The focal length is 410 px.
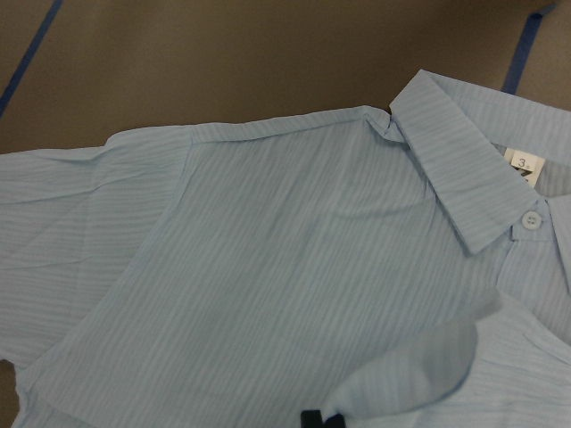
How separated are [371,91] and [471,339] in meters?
0.189

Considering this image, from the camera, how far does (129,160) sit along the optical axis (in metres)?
0.333

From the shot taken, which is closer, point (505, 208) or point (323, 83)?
point (505, 208)

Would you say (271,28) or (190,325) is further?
(271,28)

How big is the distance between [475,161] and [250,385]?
0.219m

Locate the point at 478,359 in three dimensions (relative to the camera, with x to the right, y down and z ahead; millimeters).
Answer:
(122, 93, 261)

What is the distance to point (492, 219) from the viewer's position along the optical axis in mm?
279

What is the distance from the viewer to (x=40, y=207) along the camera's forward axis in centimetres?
33.6

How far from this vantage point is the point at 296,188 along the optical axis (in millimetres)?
308

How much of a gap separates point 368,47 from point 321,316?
0.689 feet

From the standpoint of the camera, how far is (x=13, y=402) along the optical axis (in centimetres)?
30.2

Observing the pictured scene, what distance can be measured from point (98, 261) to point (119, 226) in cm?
3.1

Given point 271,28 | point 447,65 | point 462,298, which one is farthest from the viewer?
point 271,28

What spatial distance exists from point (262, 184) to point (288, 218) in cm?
3.4

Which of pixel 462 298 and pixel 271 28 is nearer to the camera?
pixel 462 298

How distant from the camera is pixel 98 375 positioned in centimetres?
28.9

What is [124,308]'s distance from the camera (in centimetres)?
30.1

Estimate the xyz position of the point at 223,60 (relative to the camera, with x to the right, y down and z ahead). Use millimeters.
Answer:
(-53, -127, 344)

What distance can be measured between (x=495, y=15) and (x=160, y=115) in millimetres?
275

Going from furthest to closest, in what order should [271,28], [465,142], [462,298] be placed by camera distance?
1. [271,28]
2. [465,142]
3. [462,298]

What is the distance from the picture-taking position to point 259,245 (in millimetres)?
301

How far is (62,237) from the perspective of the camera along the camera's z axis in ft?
1.072

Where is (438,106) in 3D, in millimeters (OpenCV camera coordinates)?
(111, -77, 301)
